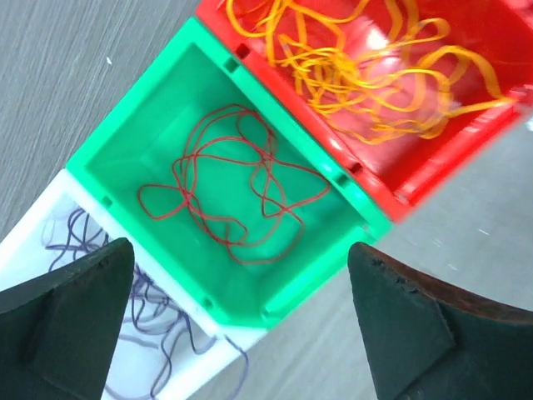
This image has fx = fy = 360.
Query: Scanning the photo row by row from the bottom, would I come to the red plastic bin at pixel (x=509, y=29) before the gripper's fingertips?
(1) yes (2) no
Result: 2
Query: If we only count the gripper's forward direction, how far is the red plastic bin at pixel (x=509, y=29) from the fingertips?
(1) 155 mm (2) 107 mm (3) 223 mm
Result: 2
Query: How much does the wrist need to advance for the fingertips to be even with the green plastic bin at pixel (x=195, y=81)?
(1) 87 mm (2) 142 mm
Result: 2
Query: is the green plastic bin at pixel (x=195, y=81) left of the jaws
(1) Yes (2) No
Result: 1
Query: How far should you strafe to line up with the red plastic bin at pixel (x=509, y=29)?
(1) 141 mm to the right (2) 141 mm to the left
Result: 1
